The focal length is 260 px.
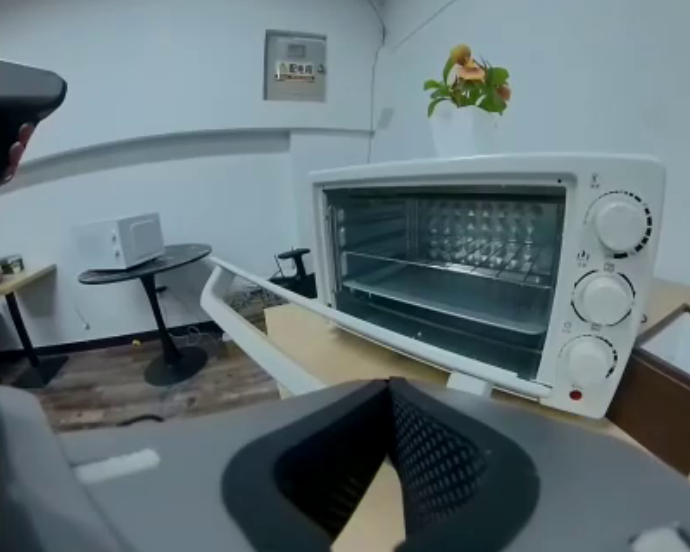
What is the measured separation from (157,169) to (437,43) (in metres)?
1.958

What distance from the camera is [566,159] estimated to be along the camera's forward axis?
14.4 cm

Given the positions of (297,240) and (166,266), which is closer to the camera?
(166,266)

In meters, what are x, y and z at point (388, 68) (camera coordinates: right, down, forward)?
(0.275, -1.559, 1.597)

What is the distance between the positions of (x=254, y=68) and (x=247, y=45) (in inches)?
7.04

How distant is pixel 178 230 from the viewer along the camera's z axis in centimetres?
172.8

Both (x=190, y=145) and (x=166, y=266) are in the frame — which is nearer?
(x=166, y=266)

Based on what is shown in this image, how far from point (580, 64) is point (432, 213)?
87.0cm

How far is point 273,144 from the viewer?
1747 millimetres

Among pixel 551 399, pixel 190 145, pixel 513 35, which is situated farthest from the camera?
pixel 190 145

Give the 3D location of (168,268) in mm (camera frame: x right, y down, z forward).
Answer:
(-845, -25, 1168)

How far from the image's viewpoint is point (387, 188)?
306 millimetres

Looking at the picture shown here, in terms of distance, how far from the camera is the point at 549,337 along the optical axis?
0.631 ft

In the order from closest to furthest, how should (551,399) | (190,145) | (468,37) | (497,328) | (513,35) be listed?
(551,399)
(497,328)
(513,35)
(468,37)
(190,145)

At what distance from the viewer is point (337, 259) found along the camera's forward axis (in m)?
0.421

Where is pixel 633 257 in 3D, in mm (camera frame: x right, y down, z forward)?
(215, -9, 124)

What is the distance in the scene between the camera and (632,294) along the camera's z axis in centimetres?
13.0

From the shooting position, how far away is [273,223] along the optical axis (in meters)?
1.923

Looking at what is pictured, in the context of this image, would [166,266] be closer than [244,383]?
Yes

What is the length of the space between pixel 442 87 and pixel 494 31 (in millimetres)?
1139

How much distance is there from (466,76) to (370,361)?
1.332 ft

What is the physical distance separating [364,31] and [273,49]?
2.404 ft

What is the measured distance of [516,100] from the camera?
31.55 inches
